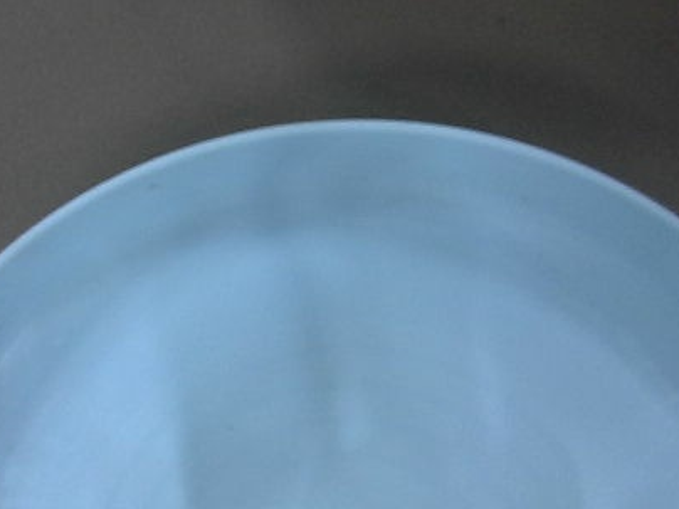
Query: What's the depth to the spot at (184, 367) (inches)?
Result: 5.9 in
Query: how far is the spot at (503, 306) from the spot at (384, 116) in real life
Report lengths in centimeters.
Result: 4.3 cm
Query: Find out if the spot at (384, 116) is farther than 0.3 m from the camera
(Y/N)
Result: N
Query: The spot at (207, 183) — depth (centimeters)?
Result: 13.5 cm
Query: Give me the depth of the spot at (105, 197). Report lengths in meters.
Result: 0.129 m
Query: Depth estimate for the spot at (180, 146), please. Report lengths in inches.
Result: 6.0 in
